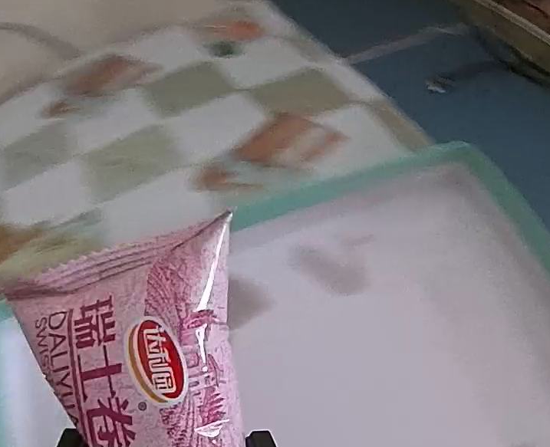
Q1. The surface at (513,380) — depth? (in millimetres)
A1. Around 203 millimetres.

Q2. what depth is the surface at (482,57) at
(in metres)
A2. It's roughly 0.386 metres from the lens.

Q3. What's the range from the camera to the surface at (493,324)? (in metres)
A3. 0.223 metres from the camera.

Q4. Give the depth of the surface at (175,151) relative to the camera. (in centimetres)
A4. Depth: 31.6 centimetres.

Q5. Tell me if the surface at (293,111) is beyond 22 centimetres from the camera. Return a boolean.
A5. True

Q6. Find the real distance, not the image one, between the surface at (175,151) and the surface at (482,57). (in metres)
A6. It comes to 0.291 metres.

